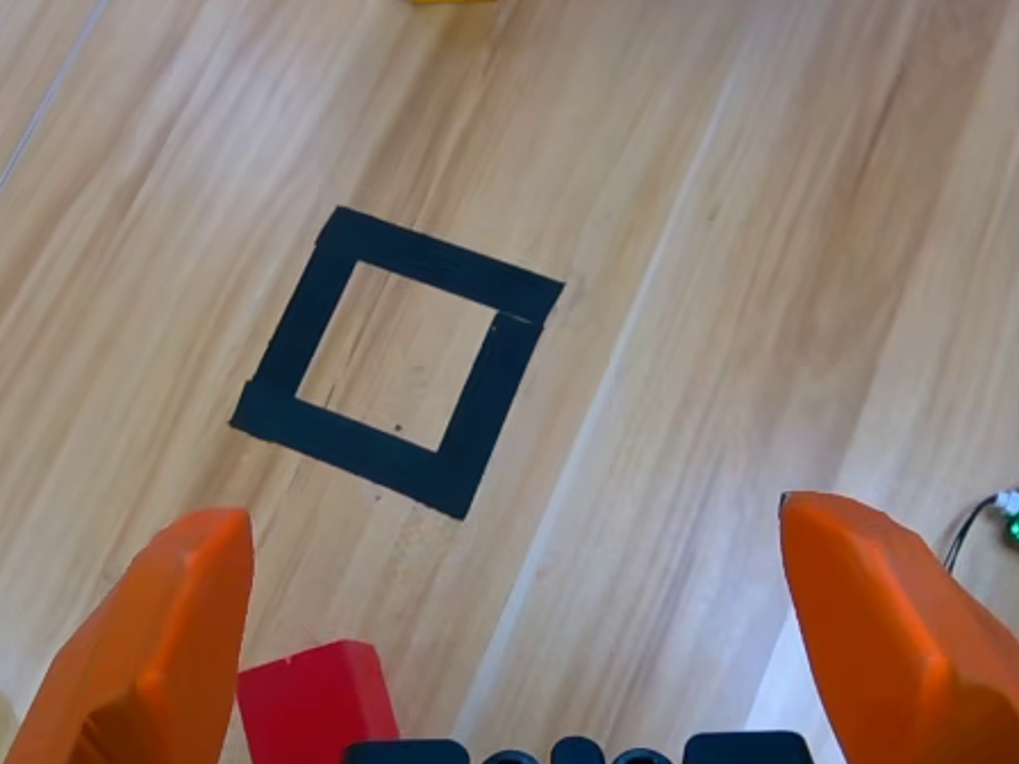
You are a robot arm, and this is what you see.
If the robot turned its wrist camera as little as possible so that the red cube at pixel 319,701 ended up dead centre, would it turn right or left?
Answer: left
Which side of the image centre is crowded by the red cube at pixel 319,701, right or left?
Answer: left
